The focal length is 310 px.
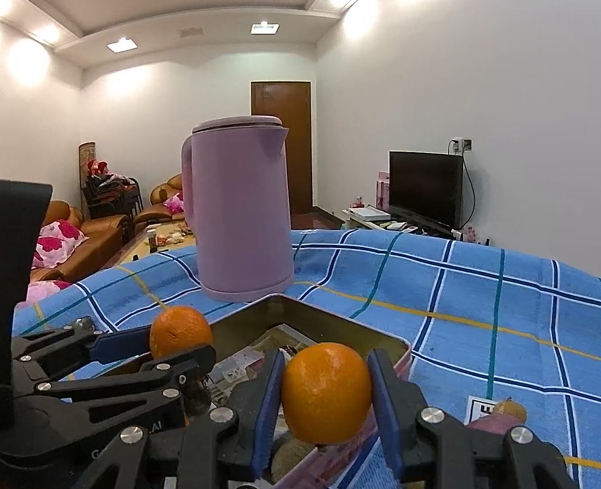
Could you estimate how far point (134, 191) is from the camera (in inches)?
142.37

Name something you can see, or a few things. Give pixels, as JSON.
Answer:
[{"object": "purple fruit", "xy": [494, 425]}]

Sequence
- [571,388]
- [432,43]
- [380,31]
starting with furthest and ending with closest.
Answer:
1. [380,31]
2. [432,43]
3. [571,388]

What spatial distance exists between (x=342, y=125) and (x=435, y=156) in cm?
193.9

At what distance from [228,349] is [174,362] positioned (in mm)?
129

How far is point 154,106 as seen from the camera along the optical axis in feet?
12.177

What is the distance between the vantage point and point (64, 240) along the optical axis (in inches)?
81.97

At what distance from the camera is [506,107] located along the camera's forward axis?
1.265m

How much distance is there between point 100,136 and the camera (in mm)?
3571

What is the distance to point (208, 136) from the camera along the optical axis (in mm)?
343

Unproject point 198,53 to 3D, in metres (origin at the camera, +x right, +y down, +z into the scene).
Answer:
(-1.530, -2.840, 3.681)

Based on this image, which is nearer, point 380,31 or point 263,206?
point 263,206

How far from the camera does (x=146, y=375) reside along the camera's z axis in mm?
118

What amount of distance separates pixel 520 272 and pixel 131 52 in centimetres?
501.0

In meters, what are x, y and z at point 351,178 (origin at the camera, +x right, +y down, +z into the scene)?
(0.554, -0.740, 3.325)

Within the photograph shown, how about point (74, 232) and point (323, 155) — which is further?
point (323, 155)

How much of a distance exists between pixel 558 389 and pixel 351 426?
0.757 feet

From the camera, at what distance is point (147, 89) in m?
3.609
